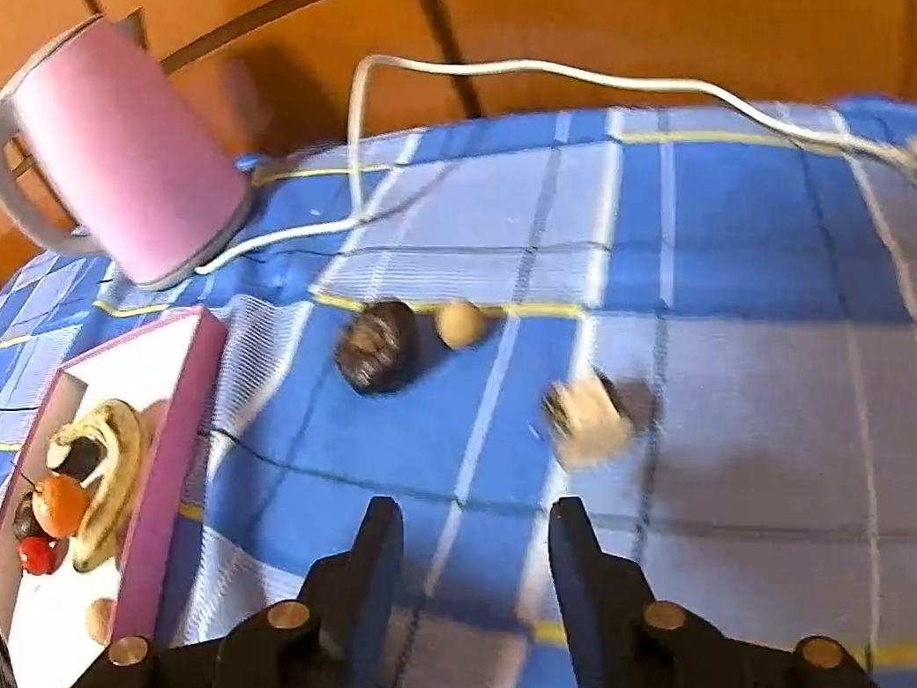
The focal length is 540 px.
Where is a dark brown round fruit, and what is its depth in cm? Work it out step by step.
Pixel: (376, 354)
Opposite edges: (371, 305), (381, 391)
Apparent span = sqrt((381 - 371)^2 + (391 - 305)^2) = 87 px
Physical span: about 4.3 cm
Depth = focal length * physical span / apparent span = 540 * 4.3 / 87 = 26.7 cm
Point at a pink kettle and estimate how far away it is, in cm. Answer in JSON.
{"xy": [135, 167], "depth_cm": 34.0}
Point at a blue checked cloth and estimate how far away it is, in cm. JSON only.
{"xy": [909, 410], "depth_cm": 17.6}
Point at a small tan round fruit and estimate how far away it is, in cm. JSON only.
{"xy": [458, 318], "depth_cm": 26.3}
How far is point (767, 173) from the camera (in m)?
0.283
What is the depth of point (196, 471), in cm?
26.9
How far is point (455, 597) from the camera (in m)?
0.194
